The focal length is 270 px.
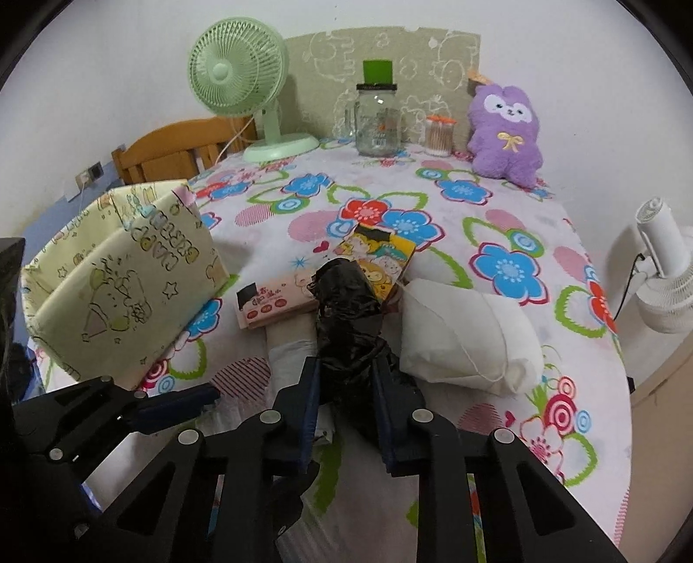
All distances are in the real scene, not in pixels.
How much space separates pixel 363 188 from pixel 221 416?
308 mm

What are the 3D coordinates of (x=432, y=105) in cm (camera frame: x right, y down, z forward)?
(17.9, -37.2, 45.6)

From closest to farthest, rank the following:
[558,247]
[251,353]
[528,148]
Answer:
[251,353] → [558,247] → [528,148]

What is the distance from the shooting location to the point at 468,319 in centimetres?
13.7

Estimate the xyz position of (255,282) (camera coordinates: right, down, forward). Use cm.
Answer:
(-7.7, 0.0, 21.9)

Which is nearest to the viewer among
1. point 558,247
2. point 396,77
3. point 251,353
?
point 251,353

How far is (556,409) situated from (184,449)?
0.192m

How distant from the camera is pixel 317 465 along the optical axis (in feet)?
0.331

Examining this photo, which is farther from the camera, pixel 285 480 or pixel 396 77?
pixel 396 77

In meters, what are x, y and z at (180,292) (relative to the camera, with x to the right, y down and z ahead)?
(-0.122, 0.007, 0.172)

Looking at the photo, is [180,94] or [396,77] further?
[180,94]

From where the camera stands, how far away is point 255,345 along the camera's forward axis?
0.564 ft

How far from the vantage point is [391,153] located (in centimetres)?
44.2

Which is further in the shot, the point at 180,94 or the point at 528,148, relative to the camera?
the point at 180,94

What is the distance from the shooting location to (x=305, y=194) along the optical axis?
13.47 inches

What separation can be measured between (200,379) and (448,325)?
158 millimetres

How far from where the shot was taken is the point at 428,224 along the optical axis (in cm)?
26.9

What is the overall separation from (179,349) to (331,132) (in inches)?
23.24

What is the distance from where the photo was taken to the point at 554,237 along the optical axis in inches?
9.92

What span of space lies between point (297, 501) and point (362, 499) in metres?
0.040

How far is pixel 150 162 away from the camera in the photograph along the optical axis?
816 millimetres

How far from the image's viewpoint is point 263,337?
0.581ft

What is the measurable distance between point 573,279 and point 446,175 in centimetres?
24.9
